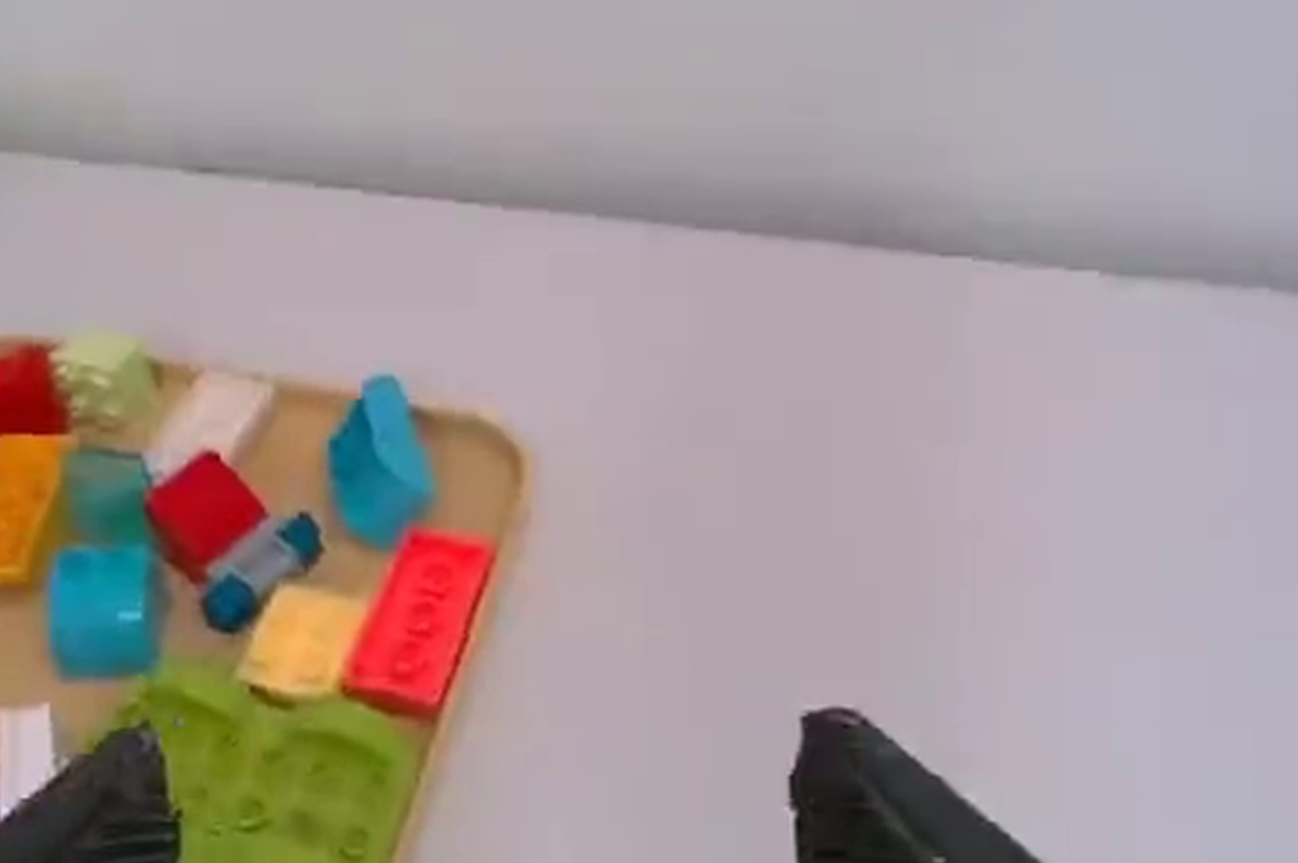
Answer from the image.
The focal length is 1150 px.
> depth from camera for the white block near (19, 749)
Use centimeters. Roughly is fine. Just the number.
32
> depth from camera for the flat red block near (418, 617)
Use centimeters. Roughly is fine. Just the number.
38
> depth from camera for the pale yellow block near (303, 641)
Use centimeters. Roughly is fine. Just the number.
37
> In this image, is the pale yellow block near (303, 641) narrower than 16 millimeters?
no
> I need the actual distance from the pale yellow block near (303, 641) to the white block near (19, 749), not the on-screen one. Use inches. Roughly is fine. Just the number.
3
